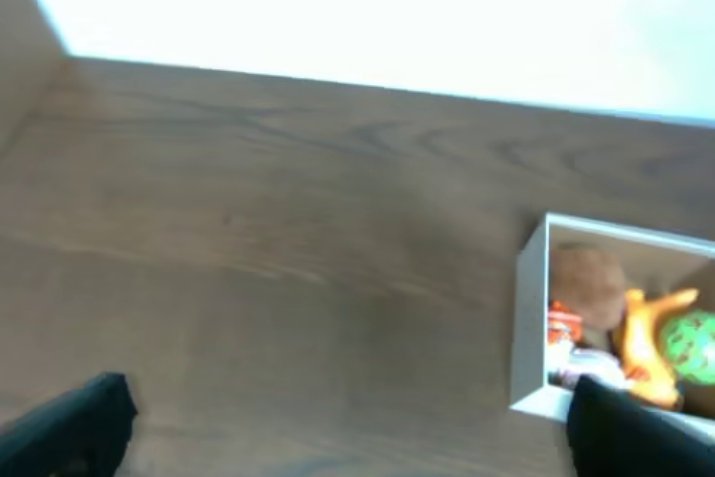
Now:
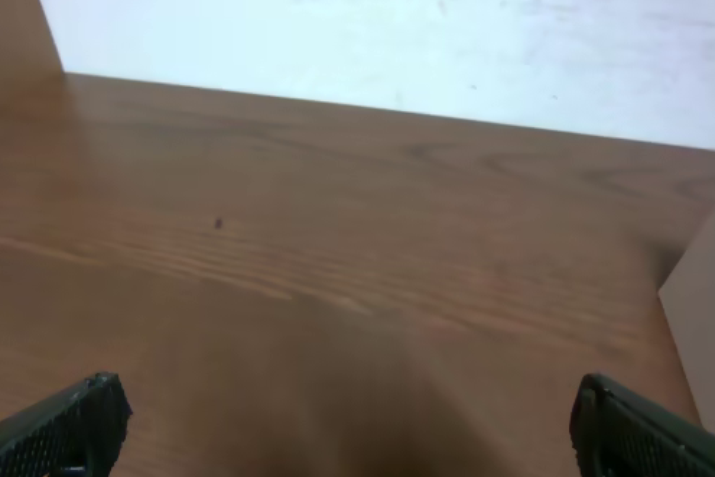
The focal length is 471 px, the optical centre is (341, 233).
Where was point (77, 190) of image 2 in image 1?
[121, 194]
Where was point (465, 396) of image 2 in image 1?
[382, 339]
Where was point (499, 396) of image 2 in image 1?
[401, 338]
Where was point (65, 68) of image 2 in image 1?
[71, 52]
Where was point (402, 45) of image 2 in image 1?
[355, 37]
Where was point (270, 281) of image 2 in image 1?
[266, 266]
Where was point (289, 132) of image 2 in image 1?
[269, 118]
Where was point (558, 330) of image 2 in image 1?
[445, 291]
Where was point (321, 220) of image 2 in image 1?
[297, 211]
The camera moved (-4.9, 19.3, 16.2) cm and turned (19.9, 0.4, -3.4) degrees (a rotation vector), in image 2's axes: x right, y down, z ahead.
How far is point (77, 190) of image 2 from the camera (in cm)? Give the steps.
In image 1: (121, 194)
Lens distortion: small
Corrected for the turn = (121, 194) rotated by (-19.9, -0.4, 3.4) degrees = (109, 347)
Parallax in y = 347 − 190 = 157 px
Pixels from centre = 347 − 233 = 114 px
Depth = (focal length × move down − pixels from centre × move ahead) / parallax = (471 × 19.3 − 114 × 16.2) / 157 = (9090.3 − 1846.8) / 157 = 7243.5 / 157 = 46.1 cm
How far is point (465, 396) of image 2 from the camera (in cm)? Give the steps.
In image 1: (382, 339)
Lens distortion: small
Corrected for the turn = (382, 339) rotated by (-19.9, -0.4, 3.4) degrees = (372, 537)
Parallax in y = 537 − 396 = 141 px
Pixels from centre = 537 − 233 = 304 px
Depth = (focal length × move down − pixels from centre × move ahead) / parallax = (471 × 19.3 − 304 × 16.2) / 141 = (9090.3 − 4924.8) / 141 = 4165.5 / 141 = 29.5 cm
